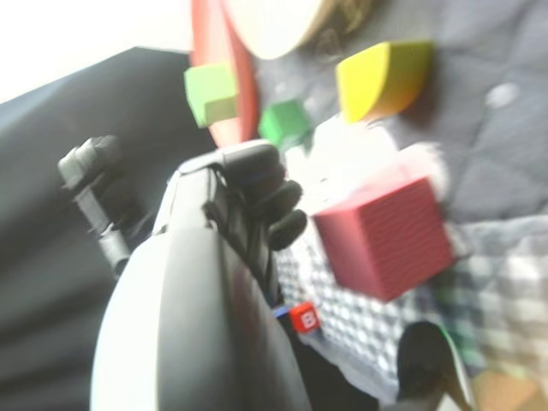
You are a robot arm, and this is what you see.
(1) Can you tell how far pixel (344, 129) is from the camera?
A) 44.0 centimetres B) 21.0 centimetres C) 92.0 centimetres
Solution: B) 21.0 centimetres
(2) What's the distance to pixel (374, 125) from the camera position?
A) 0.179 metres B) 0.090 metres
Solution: A) 0.179 metres
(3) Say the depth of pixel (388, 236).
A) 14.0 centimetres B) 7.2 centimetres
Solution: A) 14.0 centimetres
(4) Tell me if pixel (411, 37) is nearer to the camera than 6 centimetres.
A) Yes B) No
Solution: B) No
